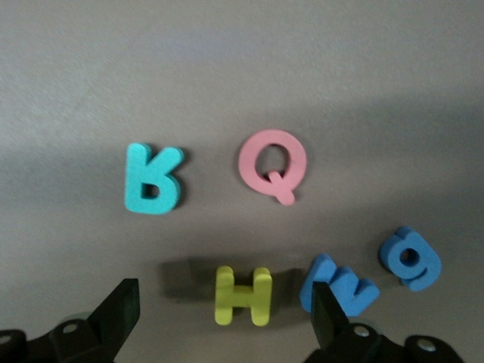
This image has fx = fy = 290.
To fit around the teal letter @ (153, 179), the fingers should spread 1 inch.
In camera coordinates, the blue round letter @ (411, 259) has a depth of 6 inches.
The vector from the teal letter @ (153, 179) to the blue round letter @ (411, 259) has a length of 5 inches.
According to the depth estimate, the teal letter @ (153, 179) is 5 inches from the camera.
